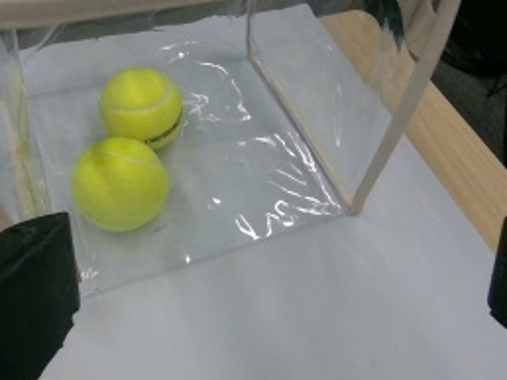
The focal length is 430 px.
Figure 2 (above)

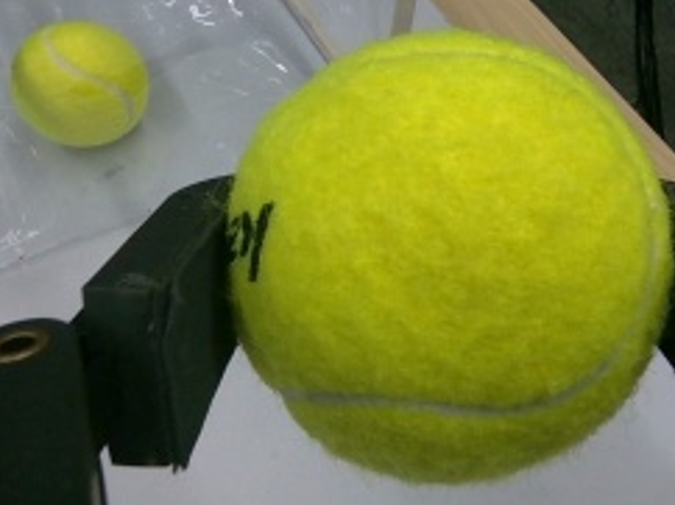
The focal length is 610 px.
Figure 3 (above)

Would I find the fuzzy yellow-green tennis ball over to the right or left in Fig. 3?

right

